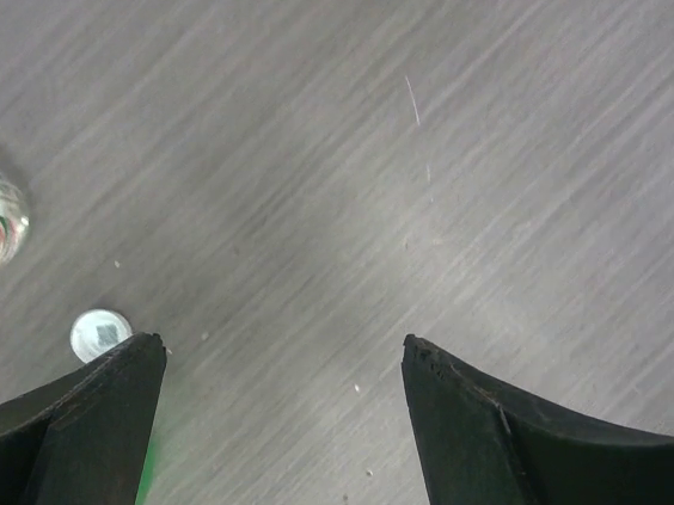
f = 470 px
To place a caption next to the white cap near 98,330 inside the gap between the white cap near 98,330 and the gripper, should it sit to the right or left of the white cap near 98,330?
right
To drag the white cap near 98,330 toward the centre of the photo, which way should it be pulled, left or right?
right
